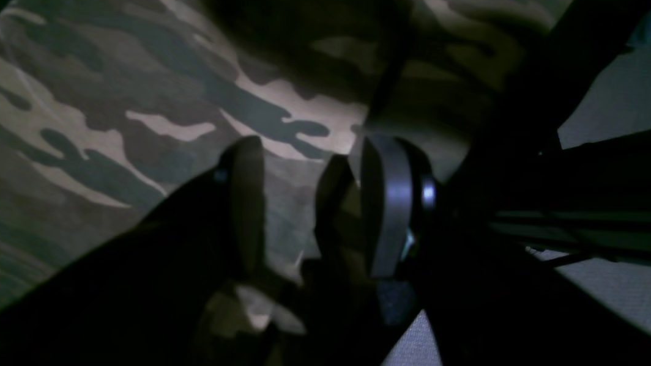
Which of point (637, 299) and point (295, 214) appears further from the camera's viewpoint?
point (637, 299)

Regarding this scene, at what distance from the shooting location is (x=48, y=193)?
143mm

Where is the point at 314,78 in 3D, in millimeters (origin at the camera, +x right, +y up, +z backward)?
(-5, 48, -153)

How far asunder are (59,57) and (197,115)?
67mm

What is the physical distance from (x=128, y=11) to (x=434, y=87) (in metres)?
0.144

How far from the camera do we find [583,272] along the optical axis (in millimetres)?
877

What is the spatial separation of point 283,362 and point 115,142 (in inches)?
4.79

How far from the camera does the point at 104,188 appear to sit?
145 mm

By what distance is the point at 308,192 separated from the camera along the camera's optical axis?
149 mm

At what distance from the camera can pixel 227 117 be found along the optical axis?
0.493 feet

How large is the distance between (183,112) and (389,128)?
9.3cm

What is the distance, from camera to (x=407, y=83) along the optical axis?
15.4cm

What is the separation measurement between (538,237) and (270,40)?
0.256 meters

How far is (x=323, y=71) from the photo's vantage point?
0.154m

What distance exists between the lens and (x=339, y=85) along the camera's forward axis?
6.03 inches

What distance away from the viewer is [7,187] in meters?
0.141

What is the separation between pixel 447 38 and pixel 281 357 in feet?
0.530

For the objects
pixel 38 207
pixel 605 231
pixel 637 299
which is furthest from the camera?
pixel 637 299

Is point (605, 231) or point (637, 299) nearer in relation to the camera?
point (605, 231)

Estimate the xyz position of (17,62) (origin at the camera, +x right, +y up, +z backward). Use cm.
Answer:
(-13.8, 5.4, -14.5)

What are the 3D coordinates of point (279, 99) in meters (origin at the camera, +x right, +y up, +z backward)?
(-0.021, 0.038, -0.152)

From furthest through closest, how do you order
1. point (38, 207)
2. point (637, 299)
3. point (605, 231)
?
1. point (637, 299)
2. point (605, 231)
3. point (38, 207)
